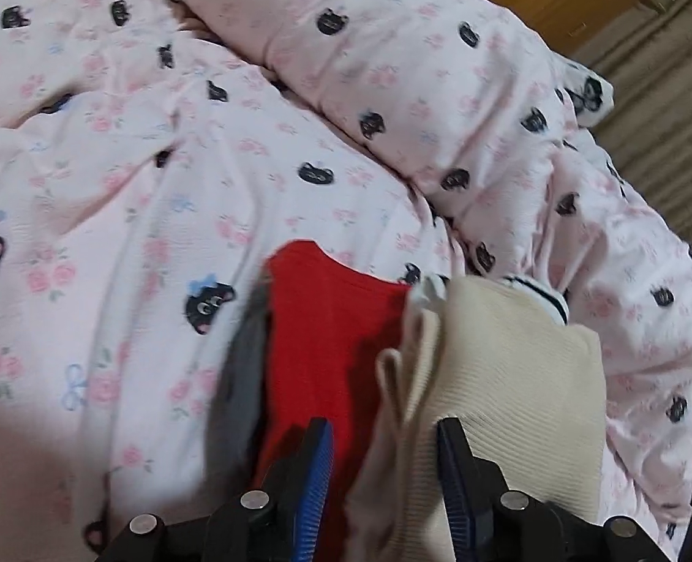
red jersey visible: Yes.
direct distance the spot at <247, 95>–the bunched matching quilt at pixel <408, 72>: 15.3 centimetres.
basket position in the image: Not in this picture.
far object the spot at <577, 353> vs the spot at <623, 382>: The spot at <623, 382>.
range offset the spot at <268, 145> behind the spot at <206, 453>: 12.8 centimetres.
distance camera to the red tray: Can't see any red tray.
